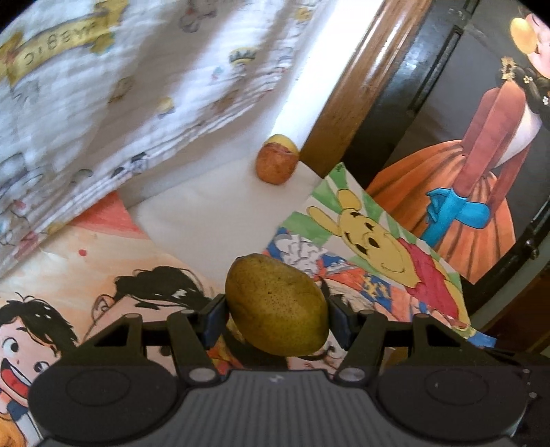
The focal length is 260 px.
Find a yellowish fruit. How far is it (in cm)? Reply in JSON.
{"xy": [277, 308], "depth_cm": 11.9}
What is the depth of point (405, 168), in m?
0.63
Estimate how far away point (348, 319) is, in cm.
10.3
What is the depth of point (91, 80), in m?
0.08
